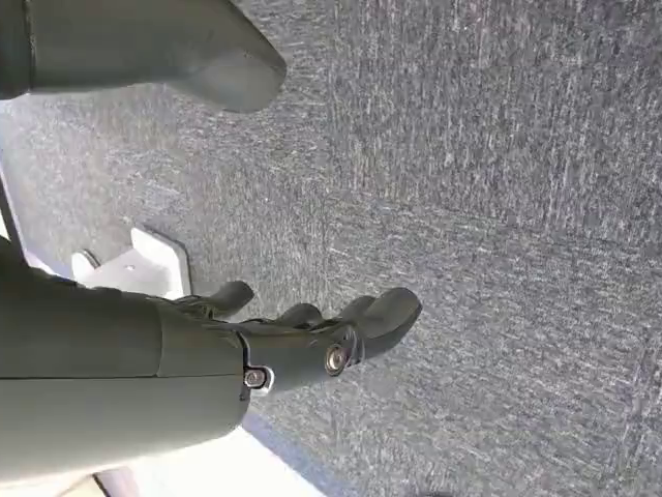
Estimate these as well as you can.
pixel (164, 157) depth (from camera): 1276 mm.
3D distance between pixel (281, 407) and pixel (164, 157): 794 mm.
measured depth of pixel (522, 454): 773 mm.
depth order pixel (273, 307) vs pixel (321, 171) - farther: Pixel (273, 307).
camera-to-pixel (188, 245) distance: 1335 mm.
pixel (281, 407) distance to camera: 1249 mm.
pixel (495, 331) camera distance: 737 mm.
distance between pixel (188, 245) and pixel (522, 454): 1005 mm.
